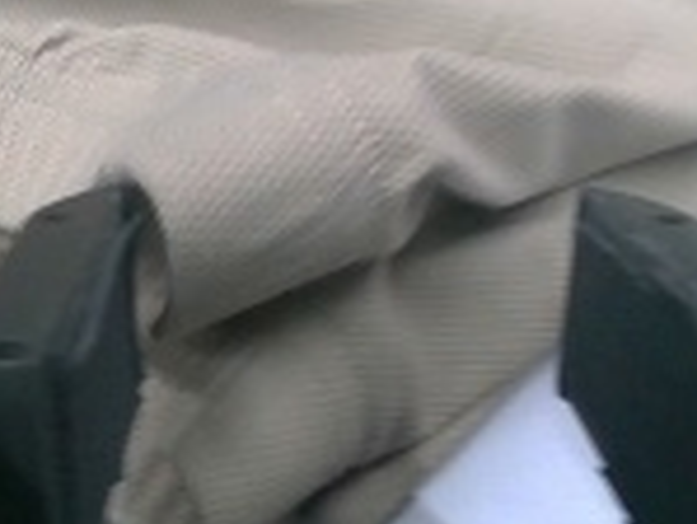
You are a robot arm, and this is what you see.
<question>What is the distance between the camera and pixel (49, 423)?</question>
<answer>~69 mm.</answer>
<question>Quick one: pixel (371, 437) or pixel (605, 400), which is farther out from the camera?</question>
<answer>Pixel (371, 437).</answer>
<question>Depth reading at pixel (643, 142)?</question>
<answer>~141 mm.</answer>
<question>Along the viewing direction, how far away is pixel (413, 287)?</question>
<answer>~127 mm.</answer>
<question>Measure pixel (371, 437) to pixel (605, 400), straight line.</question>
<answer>~33 mm.</answer>
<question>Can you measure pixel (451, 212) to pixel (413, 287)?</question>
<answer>~12 mm.</answer>
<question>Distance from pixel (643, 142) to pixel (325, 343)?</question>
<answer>~56 mm.</answer>
